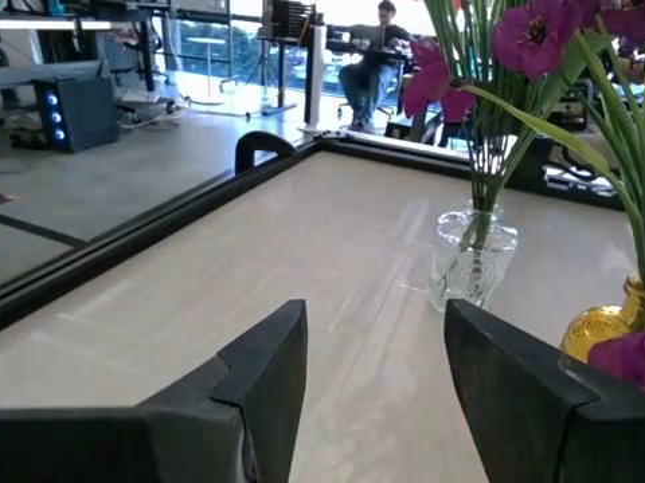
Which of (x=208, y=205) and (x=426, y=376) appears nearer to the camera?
(x=426, y=376)

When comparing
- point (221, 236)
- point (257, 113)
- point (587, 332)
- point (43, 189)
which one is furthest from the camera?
point (257, 113)

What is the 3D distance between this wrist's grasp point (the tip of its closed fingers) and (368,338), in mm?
256

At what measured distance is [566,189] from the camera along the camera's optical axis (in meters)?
0.68

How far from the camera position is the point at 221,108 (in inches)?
170.65

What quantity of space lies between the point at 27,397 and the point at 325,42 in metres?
3.79

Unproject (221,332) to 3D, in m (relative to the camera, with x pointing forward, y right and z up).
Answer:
(0.350, -0.081, -0.073)

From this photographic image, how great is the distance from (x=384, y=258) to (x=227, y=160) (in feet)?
9.52

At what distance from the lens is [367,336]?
1.181ft

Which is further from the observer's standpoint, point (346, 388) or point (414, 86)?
point (346, 388)

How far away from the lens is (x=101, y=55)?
10.536 ft

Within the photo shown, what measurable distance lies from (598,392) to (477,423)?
3.2 cm

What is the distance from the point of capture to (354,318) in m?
0.38

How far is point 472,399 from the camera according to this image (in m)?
0.09

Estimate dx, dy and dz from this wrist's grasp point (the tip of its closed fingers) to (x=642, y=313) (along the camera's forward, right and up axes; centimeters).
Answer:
(9.7, 14.3, -1.5)

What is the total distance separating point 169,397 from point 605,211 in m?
0.76

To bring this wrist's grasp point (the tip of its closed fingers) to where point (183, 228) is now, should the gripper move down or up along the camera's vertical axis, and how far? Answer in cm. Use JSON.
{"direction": "up", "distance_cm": 3.4}

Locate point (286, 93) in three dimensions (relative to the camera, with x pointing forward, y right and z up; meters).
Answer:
(4.437, -0.357, 1.504)

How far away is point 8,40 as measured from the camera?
113.95 inches

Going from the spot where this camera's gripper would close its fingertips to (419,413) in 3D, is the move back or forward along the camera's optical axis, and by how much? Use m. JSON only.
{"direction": "forward", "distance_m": 0.183}

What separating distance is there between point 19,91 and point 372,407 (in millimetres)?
3743

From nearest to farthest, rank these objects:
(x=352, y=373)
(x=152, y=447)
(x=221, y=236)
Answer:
(x=152, y=447)
(x=352, y=373)
(x=221, y=236)

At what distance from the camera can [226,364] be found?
7.2 cm

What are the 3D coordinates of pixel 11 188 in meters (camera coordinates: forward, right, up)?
(2.540, -1.786, 0.305)

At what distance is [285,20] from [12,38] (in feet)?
6.41

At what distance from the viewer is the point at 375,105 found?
3.59m

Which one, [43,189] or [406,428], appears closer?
[406,428]
